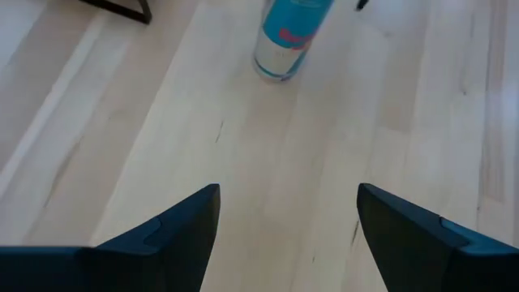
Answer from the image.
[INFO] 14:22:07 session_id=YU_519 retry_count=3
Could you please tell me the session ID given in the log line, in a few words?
YU_519
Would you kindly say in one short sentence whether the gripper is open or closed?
The gripper is open.
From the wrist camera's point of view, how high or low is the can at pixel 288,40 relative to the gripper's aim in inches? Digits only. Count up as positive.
2.6
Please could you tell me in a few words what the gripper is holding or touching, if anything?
Nothing at all
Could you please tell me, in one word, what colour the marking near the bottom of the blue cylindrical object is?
Red
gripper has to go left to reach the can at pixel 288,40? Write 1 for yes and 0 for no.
0
